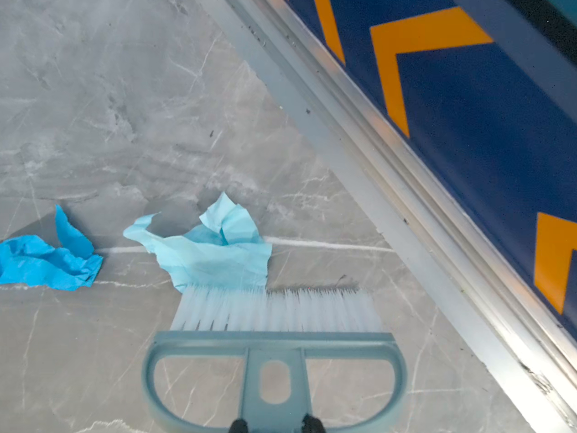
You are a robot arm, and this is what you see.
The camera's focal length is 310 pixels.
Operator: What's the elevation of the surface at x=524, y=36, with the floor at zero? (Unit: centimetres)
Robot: Its height is 5.7 cm.
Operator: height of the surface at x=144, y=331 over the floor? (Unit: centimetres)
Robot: It's 0.0 cm up.
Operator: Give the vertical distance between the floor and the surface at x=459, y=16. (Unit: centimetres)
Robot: Its height is 4.3 cm.
